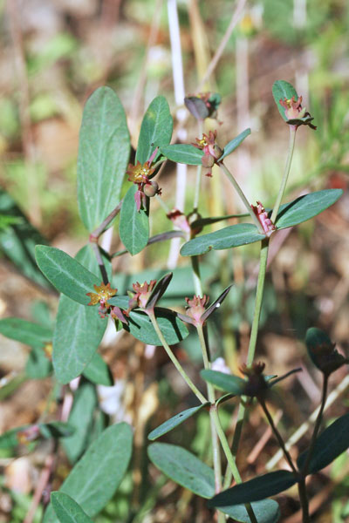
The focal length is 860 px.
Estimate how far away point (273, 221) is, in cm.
20.5
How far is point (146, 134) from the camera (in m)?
0.210
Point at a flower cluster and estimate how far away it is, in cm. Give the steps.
Location: (142, 182)
Edge pixels: (139, 161), (145, 207)
Size in pixels = sqrt((145 - 139)^2 + (207 - 161)^2) = 46 px
Actual size: about 1.1 cm
Distance = focal length * actual size / size in pixels = 860 * 1.1 / 46 = 20.6 cm
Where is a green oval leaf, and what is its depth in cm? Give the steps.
Location: (102, 157)
Edge pixels: (92, 230), (107, 87)
Size in pixels = sqrt((107 - 92)^2 + (230 - 87)^2) = 144 px
Actual size: about 4.1 cm
Distance = focal length * actual size / size in pixels = 860 * 4.1 / 144 = 24.5 cm
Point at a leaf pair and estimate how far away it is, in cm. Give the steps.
Location: (250, 231)
Edge pixels: (182, 254), (341, 194)
Size in pixels = sqrt((341 - 182)^2 + (254 - 194)^2) = 170 px
Actual size: about 4.0 cm
Distance = focal length * actual size / size in pixels = 860 * 4.0 / 170 = 20.2 cm
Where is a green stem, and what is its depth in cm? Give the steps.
Location: (250, 344)
Edge pixels: (228, 484), (268, 238)
Size in pixels = sqrt((268 - 228)^2 + (484 - 238)^2) = 249 px
Actual size: about 5.8 cm
Distance = focal length * actual size / size in pixels = 860 * 5.8 / 249 = 20.0 cm
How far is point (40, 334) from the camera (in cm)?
26.8
